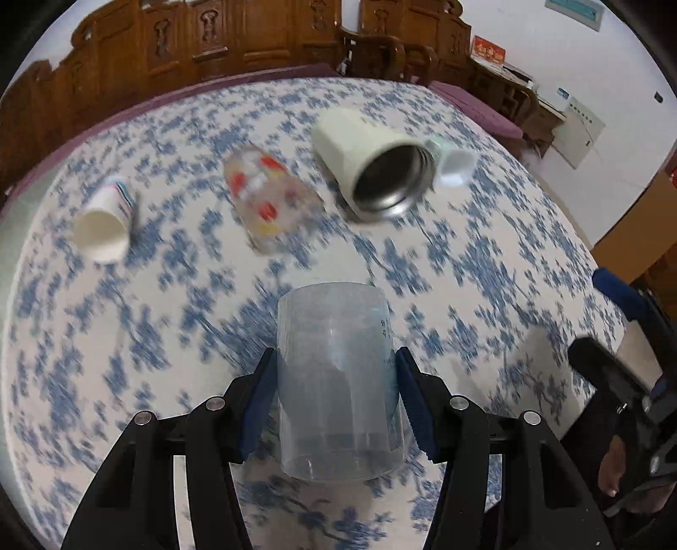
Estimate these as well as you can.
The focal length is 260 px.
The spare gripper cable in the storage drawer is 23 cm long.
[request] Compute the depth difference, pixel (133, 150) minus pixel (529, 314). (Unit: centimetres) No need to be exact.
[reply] 7
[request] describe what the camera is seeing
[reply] A black two-fingered gripper is around a translucent plastic cup over a round table with a floral cover, with other cups and containers lying on it and carved wooden seating behind.
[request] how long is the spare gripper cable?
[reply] 23 cm
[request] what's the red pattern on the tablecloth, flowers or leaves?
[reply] The tablecloth's pattern is blue on white, not red.
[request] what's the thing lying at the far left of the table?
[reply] It's a white paper cup on its side.
